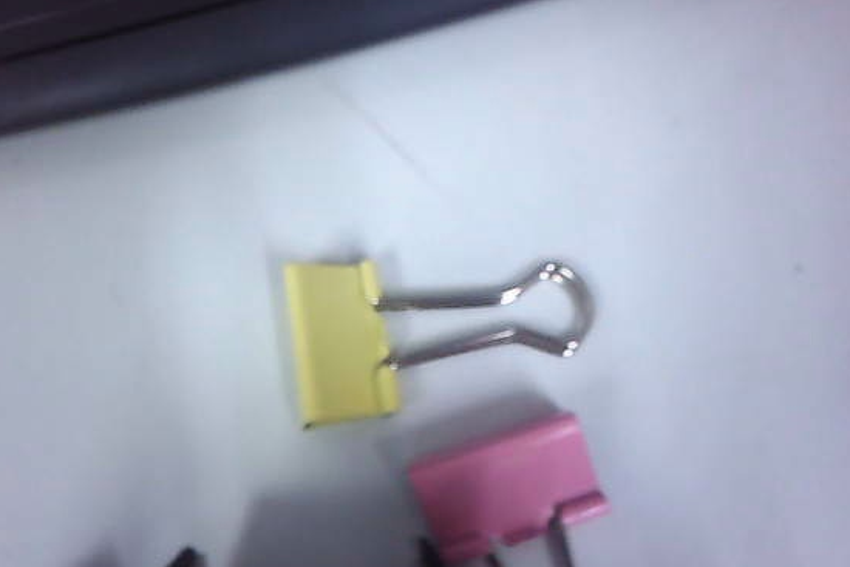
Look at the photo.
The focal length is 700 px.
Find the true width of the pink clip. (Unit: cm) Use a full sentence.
Edge to edge, the pink clip spans 1.4 centimetres.
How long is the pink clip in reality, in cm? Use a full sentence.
The actual length of the pink clip is close to 2.4 centimetres.
